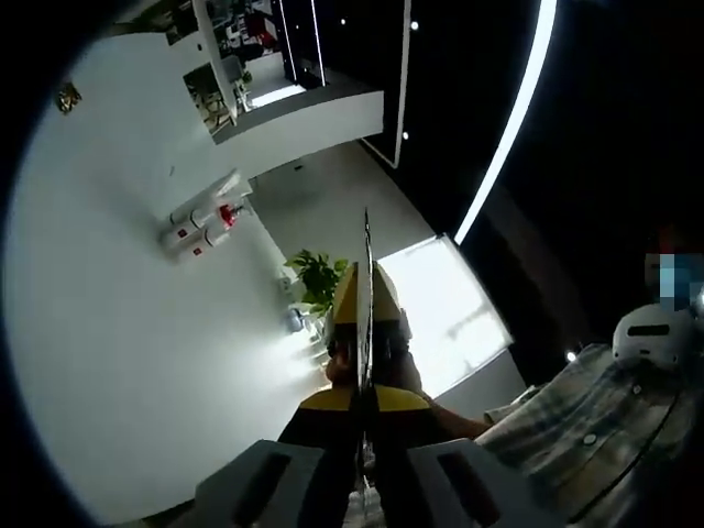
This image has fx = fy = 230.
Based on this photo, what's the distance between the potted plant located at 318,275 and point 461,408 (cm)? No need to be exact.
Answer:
224
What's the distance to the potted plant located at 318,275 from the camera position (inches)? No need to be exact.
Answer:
46
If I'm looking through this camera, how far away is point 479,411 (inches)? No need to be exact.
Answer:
84
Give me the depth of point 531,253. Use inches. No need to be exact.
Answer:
75
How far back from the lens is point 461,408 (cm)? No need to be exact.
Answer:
216
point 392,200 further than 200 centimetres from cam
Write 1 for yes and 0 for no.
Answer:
1
